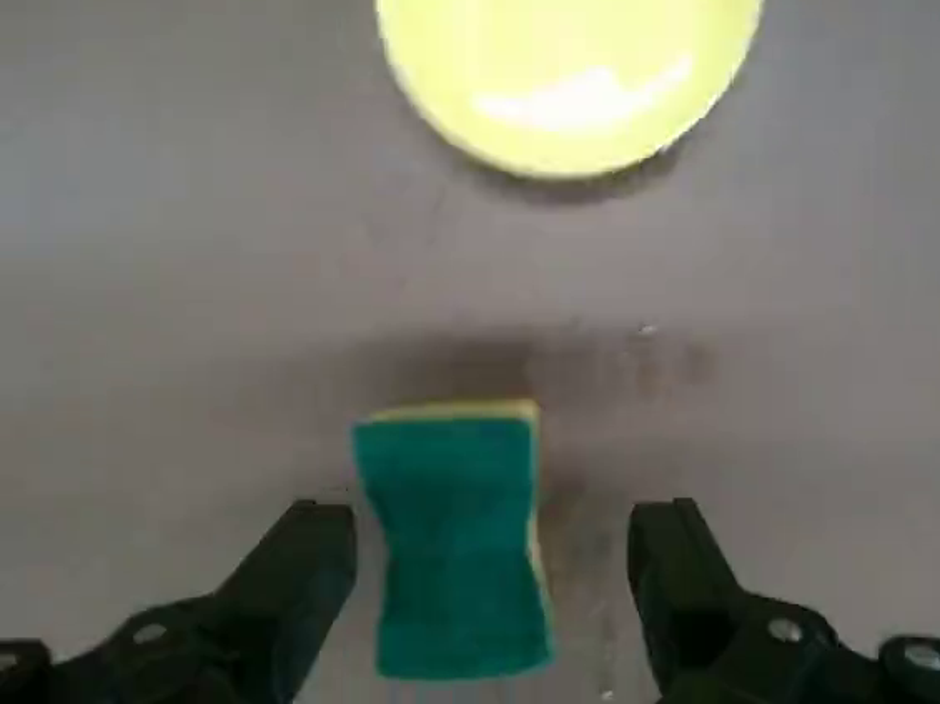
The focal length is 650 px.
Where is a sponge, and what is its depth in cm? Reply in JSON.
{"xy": [456, 546], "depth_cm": 23.7}
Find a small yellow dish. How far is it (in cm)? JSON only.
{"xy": [573, 29], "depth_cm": 23.3}
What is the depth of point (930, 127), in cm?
23.9
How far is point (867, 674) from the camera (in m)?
0.086
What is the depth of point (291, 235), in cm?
25.6
